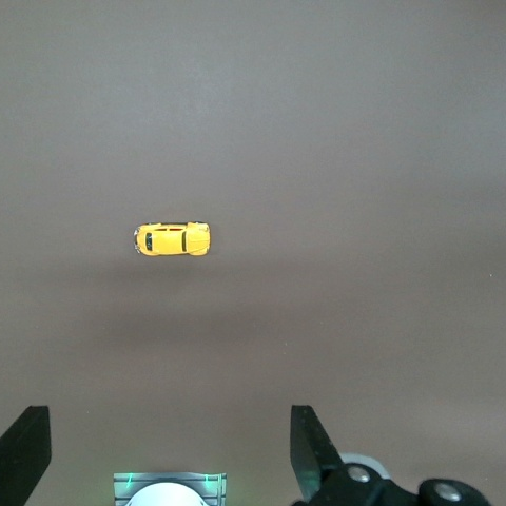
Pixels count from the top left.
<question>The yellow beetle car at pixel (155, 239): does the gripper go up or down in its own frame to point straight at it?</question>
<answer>You'd move up.</answer>
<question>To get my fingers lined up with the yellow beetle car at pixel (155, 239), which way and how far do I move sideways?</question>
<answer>1.9 in to the left, roughly.</answer>
